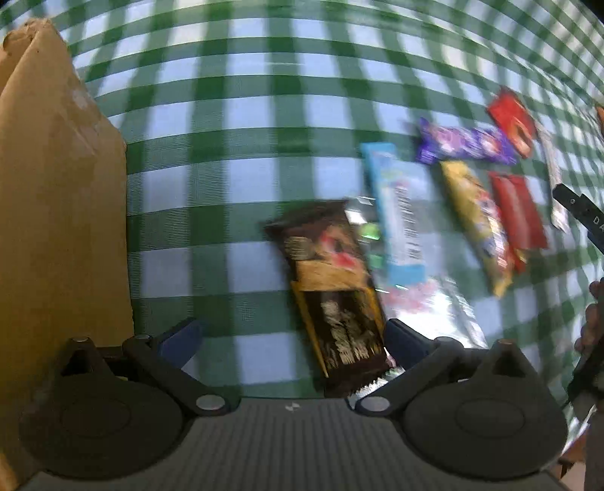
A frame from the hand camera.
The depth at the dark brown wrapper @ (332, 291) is fifteen centimetres.
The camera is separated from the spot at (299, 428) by five centimetres.
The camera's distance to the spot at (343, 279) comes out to sixteen centimetres.
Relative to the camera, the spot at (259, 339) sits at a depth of fifteen centimetres.
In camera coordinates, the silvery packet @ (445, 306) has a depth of seventeen centimetres.
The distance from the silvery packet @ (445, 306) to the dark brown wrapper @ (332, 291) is eight centimetres.
